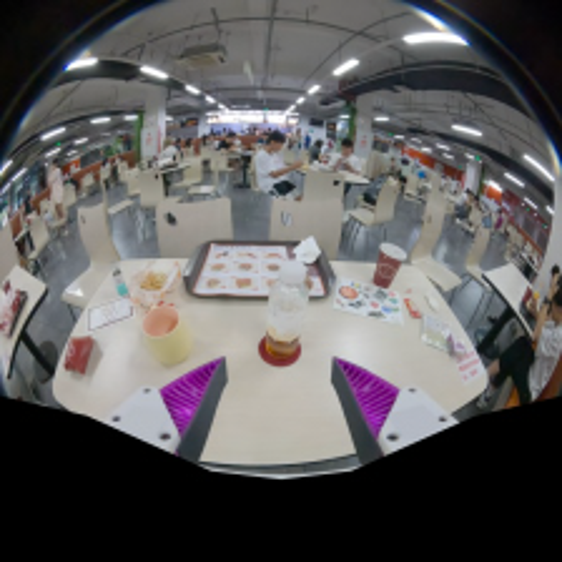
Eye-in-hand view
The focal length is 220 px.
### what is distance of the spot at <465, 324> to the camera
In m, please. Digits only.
1.58

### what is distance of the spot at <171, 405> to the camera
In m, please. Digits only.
0.09

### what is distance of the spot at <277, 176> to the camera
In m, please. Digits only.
2.36

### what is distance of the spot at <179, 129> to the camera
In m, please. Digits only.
5.52

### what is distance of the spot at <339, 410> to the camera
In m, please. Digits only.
0.34

